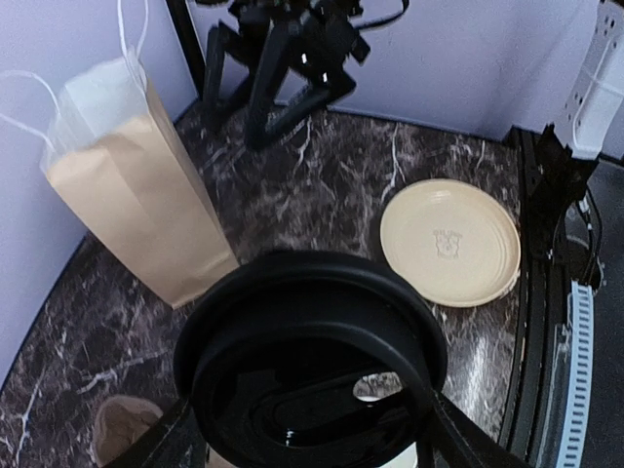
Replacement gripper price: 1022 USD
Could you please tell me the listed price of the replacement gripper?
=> The replacement gripper is listed at 1022 USD.
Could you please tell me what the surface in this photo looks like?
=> Dark marble with pale veins
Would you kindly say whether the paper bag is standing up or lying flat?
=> The paper bag is standing upright.
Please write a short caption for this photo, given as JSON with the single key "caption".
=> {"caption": "A wrist-camera view of a paper bag with white handles and a round cream plate"}
I need the depth offset of point [357, 133] relative to the point at pixel [312, 331], please. Measure in cm. Answer in JSON.
=> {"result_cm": 51.6}
